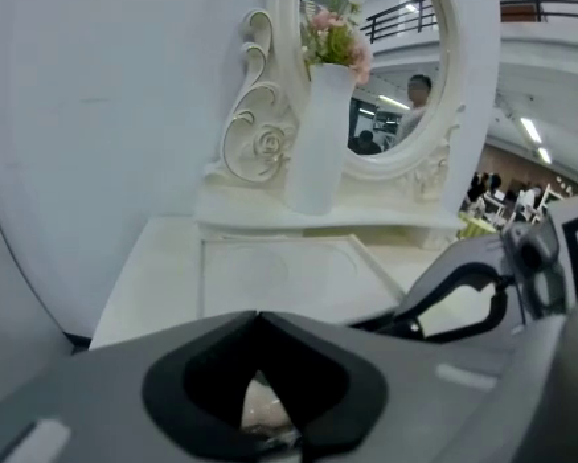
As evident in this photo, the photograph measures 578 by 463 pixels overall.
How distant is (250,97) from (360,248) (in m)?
0.305

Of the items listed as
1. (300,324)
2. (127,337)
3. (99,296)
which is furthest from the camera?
(99,296)

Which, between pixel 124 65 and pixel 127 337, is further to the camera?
pixel 124 65

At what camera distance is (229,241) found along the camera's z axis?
0.255 meters

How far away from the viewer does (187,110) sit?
29.3 cm

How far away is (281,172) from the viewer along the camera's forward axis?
37.6cm

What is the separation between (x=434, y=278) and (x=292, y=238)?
0.187 meters

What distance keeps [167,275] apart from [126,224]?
0.221 meters

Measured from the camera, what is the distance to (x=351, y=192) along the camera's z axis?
47.5cm

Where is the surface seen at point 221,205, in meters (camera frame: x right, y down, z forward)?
(-0.109, -0.042, 0.308)

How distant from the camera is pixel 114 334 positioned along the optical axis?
16.8 cm

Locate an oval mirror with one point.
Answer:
(381, 35)

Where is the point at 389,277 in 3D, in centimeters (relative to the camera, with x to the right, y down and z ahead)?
(13.1, 6.0, 25.2)

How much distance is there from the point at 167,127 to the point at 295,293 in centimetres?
35.7

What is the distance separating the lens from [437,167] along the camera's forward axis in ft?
1.684

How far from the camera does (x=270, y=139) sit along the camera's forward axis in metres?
0.331

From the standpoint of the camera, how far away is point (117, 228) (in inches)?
14.01

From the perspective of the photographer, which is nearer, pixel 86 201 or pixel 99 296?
pixel 86 201
